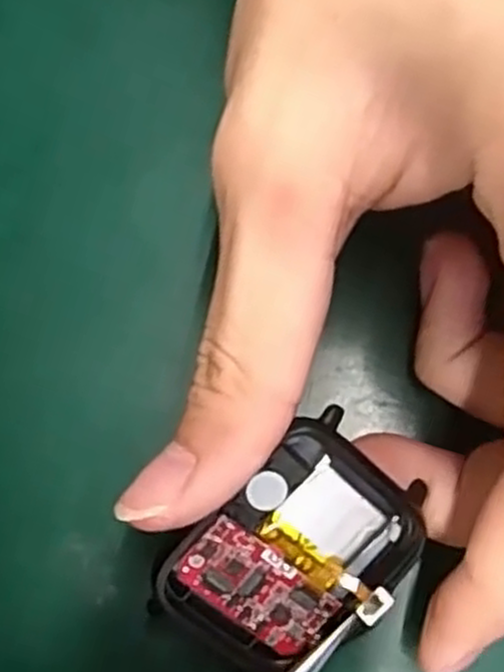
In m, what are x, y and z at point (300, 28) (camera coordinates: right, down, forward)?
(0.008, -0.047, 0.127)

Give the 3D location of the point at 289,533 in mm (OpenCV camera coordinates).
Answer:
(7, 36, 139)

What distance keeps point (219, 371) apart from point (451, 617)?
5.5cm

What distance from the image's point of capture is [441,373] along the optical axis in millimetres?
150

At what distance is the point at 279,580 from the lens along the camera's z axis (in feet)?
0.456

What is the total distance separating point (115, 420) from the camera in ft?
0.530

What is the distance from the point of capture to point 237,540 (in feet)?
0.449

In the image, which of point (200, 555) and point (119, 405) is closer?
point (200, 555)

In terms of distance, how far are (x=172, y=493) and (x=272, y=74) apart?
2.70 inches

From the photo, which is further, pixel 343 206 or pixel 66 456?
pixel 66 456

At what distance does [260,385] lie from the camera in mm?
126

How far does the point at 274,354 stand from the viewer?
0.126 m

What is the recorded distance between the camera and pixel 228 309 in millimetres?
128

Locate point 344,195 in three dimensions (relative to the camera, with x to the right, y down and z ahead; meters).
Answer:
(0.015, -0.022, 0.125)

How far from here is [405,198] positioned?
130mm

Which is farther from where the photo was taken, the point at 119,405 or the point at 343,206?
the point at 119,405

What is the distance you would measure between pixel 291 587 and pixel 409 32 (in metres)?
0.094

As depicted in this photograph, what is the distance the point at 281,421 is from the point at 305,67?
0.182 ft

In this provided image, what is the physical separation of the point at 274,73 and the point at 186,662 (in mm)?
109

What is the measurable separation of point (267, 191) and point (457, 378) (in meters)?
0.053

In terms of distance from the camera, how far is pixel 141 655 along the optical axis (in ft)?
0.494
